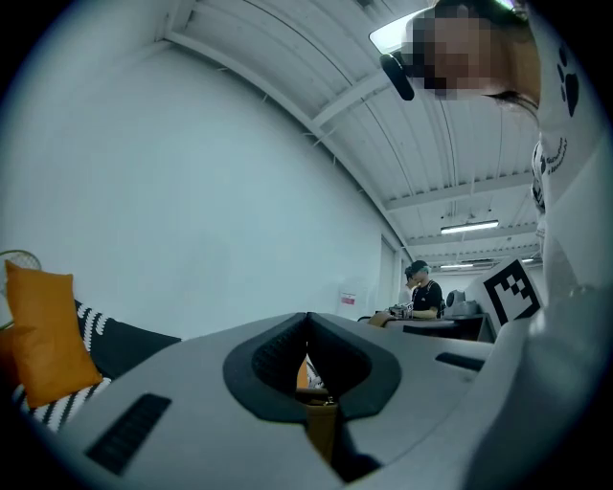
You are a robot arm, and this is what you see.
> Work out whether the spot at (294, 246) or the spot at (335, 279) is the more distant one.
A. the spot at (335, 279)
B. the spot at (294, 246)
A.
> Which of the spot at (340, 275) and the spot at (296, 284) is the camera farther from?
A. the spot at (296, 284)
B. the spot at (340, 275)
B.
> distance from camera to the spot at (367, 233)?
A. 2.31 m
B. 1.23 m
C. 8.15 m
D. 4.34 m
A.
